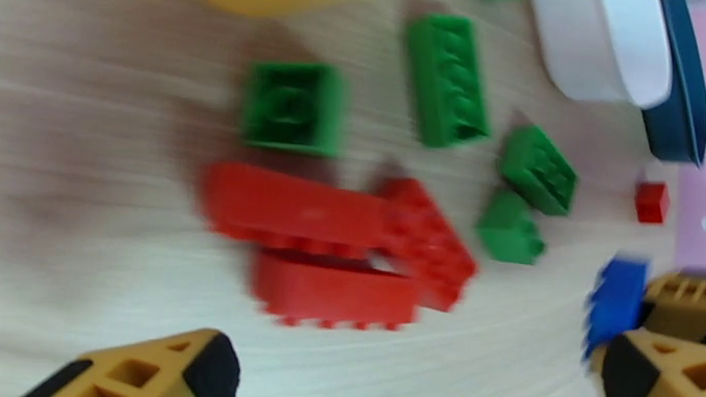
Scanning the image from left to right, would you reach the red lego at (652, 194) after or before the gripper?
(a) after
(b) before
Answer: a
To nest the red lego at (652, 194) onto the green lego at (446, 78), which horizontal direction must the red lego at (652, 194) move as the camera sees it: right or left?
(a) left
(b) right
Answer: a
